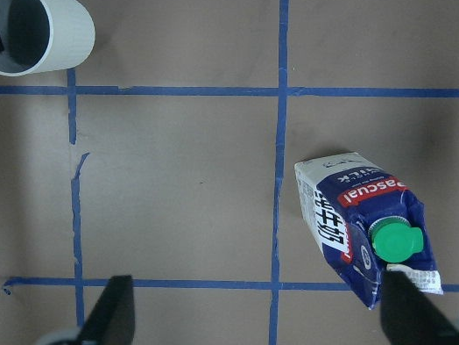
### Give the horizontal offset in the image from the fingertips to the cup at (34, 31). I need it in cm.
left: 21.7 cm

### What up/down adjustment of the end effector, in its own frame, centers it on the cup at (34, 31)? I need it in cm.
up: 13.7 cm

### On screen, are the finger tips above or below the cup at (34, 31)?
below

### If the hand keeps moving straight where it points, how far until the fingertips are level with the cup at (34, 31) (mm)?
293 mm

